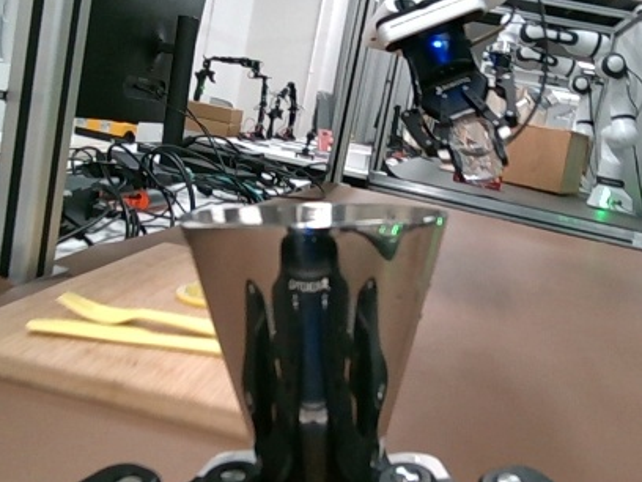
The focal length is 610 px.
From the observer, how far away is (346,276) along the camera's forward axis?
9.7 centimetres

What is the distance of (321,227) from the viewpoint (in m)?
0.095

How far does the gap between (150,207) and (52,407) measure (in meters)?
0.599

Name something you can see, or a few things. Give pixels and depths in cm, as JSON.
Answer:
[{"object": "metal cup", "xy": [313, 303], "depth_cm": 9.7}]

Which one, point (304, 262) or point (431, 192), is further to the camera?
point (431, 192)

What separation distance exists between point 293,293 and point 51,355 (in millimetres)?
356

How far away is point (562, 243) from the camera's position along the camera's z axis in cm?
142.0

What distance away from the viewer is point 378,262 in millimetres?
98

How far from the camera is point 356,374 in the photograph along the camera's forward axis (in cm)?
10.3

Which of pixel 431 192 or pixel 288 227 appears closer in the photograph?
pixel 288 227

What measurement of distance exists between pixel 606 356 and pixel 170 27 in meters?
1.071

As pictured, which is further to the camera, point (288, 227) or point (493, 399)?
point (493, 399)

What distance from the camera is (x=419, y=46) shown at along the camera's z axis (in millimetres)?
652

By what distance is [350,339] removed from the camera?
10.0cm

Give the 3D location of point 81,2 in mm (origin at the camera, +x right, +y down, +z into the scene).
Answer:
(-200, -200, 512)

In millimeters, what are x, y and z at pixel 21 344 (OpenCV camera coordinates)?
(-192, 66, 413)

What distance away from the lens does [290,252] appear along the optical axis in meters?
0.096
